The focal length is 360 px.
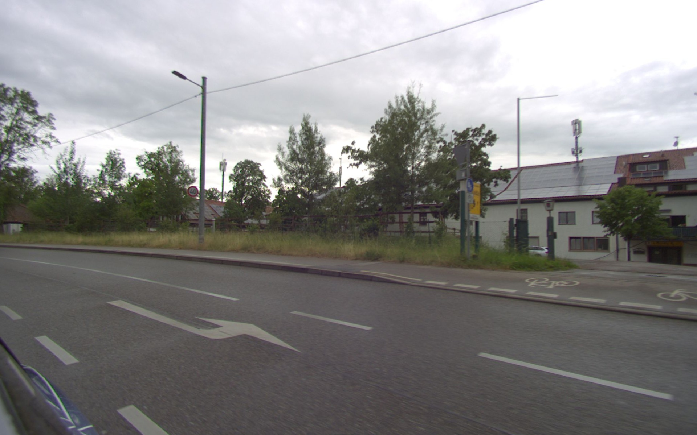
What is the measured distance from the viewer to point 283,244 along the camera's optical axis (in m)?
16.9

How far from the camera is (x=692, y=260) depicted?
33.9m

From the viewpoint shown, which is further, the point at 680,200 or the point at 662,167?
the point at 662,167

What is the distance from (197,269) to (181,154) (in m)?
24.2

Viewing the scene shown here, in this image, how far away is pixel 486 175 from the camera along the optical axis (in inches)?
1100

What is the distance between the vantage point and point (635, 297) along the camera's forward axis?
6.13m

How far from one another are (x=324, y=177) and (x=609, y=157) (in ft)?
166

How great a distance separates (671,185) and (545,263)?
36471mm

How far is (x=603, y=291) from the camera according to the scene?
6564mm

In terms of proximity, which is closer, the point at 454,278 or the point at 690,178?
the point at 454,278

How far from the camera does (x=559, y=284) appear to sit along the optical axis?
742 centimetres

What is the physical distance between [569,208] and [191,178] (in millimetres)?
39773

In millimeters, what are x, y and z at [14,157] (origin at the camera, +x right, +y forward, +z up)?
(-35177, 38776, 6134)

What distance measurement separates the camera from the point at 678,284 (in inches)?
280

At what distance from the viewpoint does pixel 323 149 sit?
23350 millimetres

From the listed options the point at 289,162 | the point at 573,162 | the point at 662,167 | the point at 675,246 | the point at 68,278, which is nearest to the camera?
the point at 68,278

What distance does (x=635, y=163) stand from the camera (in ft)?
147

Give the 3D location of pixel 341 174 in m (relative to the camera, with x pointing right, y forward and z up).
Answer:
(-0.12, 23.51, 2.64)

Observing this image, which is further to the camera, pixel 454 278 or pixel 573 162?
pixel 573 162

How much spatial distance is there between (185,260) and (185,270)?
2743 mm

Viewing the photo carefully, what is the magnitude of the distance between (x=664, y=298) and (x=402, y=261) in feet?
21.7

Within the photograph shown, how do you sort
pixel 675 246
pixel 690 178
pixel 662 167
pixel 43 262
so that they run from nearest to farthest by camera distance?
pixel 43 262
pixel 675 246
pixel 690 178
pixel 662 167

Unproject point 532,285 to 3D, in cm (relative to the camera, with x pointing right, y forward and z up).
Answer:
(387, 740, -137)
